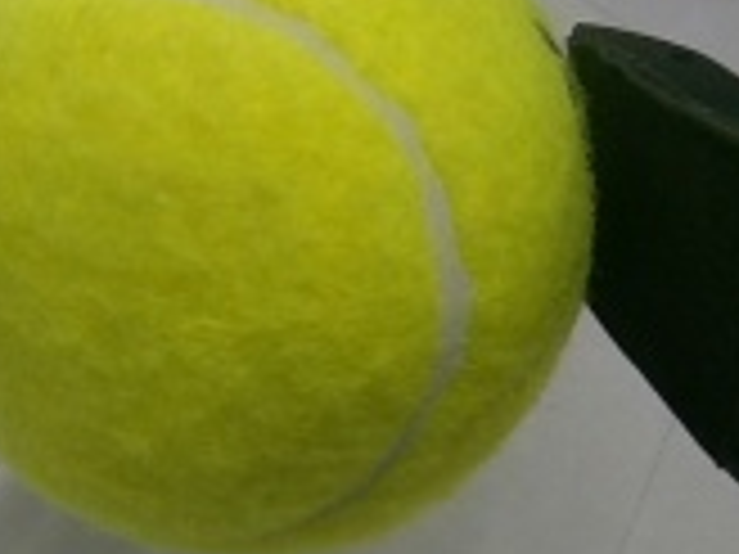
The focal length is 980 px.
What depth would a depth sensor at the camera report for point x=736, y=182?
90 millimeters.
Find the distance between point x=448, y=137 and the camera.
83 millimeters.
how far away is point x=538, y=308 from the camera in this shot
92 millimeters.
